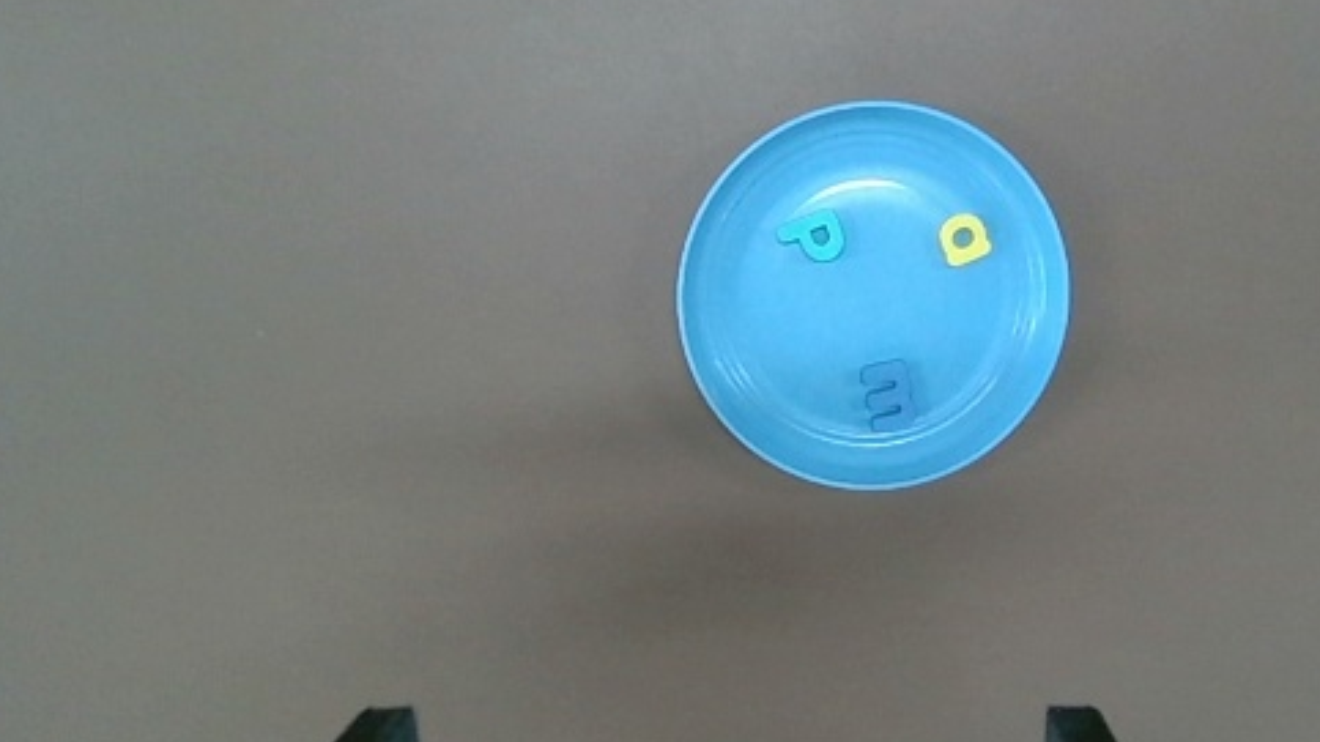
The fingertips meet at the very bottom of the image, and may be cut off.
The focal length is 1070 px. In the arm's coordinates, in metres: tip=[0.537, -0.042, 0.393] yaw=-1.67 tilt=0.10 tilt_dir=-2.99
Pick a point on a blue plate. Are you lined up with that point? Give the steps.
Blue plate: pixel (740, 343)
Going straight down, the gripper lands at: (763, 310)
Offset right in the image ~ -0.011 m
Offset up in the image ~ -0.017 m
Image right, in the arm's axes = (cos(yaw), sin(yaw)) = (cos(-1.67), sin(-1.67)) = (-0.099, -0.995)
Image up, in the arm's axes = (-sin(yaw), cos(yaw)) = (0.995, -0.099)
Move = offset right * image right + offset up * image up = -0.011 * (-0.099, -0.995) + (-0.017) * (0.995, -0.099) = (-0.016, 0.013) m
New position = tip + move = (0.537, -0.042) + (-0.016, 0.013) = (0.521, -0.029) m
Length of the move = sqrt((-0.016)**2 + 0.013**2) = 0.021 m
Lined up (within 0.02 m)? 0.021 >= 0.02, so no
